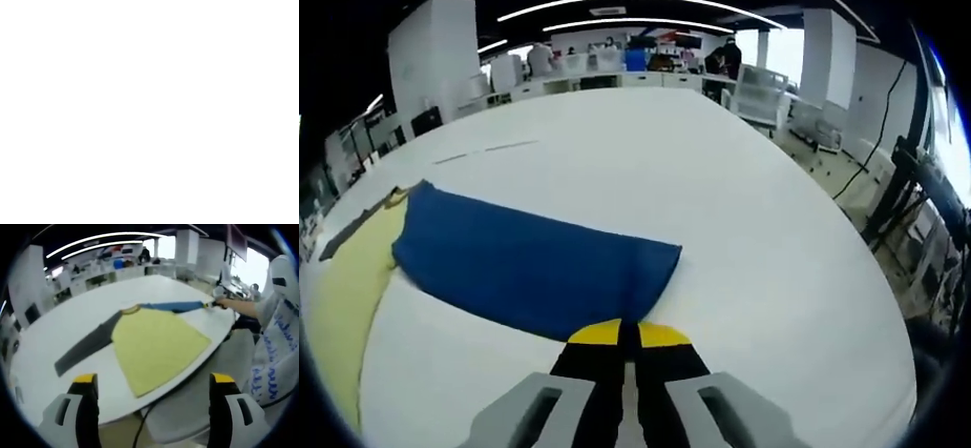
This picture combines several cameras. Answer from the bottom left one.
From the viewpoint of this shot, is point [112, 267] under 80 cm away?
No.
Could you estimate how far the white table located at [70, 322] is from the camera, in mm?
Approximately 479 mm.
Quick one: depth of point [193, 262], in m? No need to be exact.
The depth is 3.41 m.
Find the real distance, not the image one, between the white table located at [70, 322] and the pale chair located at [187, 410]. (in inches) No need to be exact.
roughly 30 in
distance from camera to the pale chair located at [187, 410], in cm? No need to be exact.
I'd say 21 cm.
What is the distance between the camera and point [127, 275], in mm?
Maybe 2154 mm.
